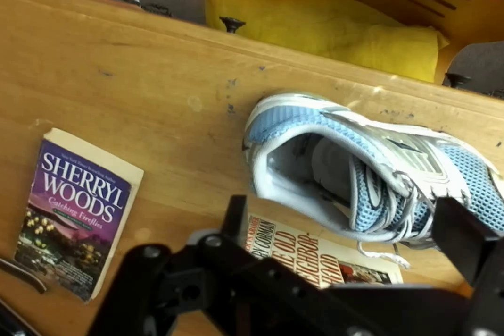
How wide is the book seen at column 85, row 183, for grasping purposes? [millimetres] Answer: 105 mm
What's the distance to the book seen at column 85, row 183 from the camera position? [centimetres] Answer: 35.7 cm
